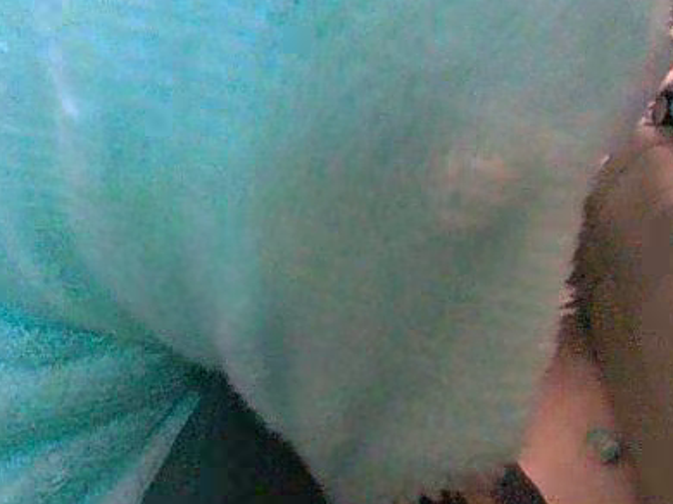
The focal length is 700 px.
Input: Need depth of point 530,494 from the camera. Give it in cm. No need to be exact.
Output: approximately 7 cm
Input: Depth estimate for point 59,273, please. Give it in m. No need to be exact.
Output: approximately 0.07 m
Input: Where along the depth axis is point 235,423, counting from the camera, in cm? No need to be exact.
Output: approximately 7 cm
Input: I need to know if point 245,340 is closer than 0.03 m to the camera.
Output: no
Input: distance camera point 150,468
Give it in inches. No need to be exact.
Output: approximately 3 in
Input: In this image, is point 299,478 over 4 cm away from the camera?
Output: yes
